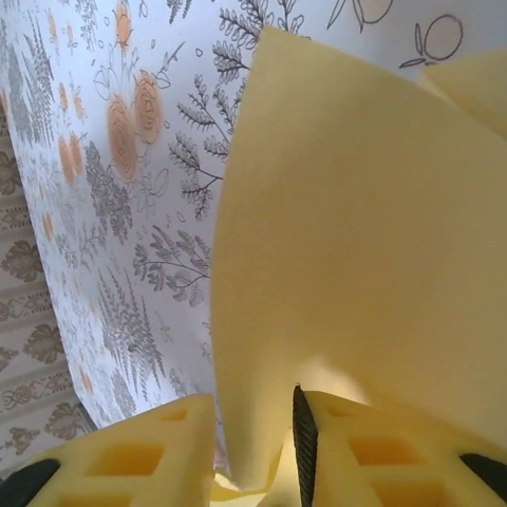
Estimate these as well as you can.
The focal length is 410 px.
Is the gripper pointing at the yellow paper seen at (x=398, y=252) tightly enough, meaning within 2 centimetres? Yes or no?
no
